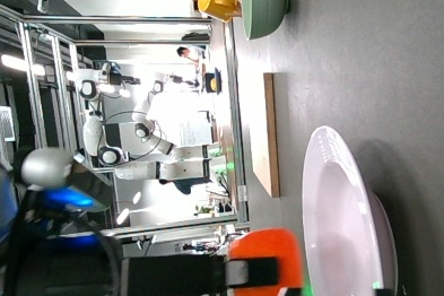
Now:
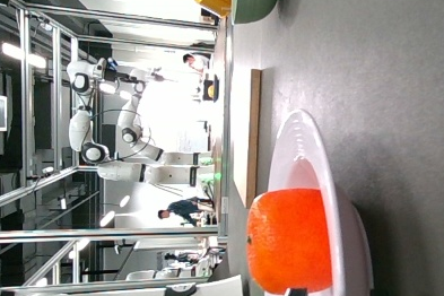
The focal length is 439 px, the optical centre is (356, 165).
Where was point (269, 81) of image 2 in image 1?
[282, 85]
